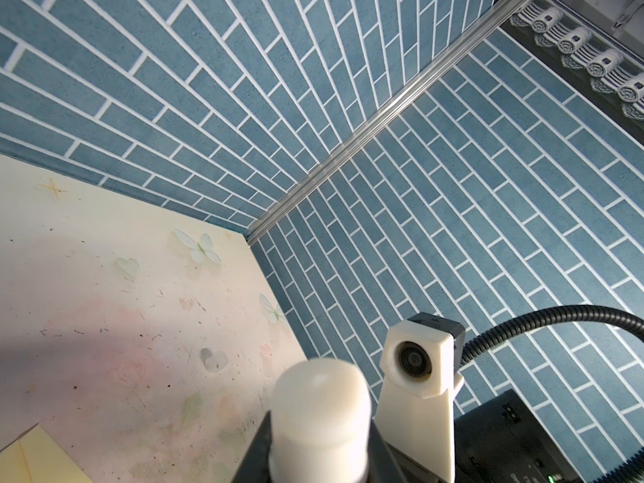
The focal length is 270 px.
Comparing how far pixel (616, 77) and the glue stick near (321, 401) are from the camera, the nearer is the glue stick near (321, 401).
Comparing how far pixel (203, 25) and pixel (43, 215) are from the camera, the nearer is pixel (43, 215).
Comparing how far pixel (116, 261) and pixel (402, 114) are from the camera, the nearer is pixel (116, 261).
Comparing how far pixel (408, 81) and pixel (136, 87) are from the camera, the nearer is pixel (136, 87).
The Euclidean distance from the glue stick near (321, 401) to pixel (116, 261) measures 448 millimetres.
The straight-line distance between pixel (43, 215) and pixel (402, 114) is 766 millimetres.
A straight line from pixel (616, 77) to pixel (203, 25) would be 813 millimetres long.
